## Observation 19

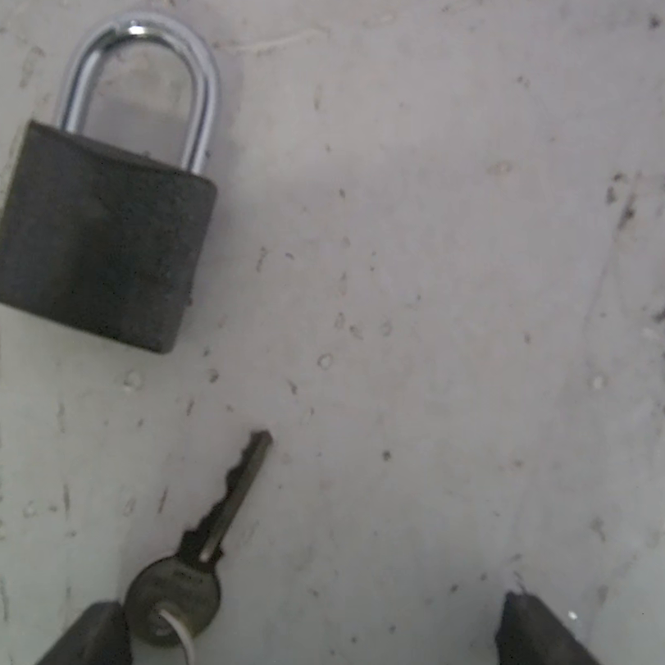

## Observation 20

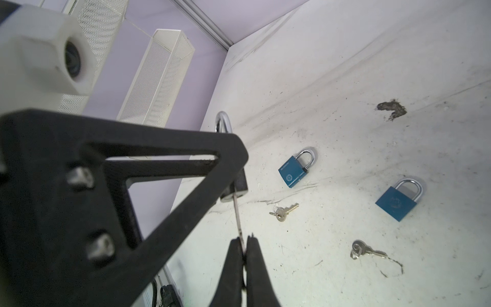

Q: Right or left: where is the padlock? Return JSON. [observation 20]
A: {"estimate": "right"}
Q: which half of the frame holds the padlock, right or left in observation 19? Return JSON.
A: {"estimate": "left"}
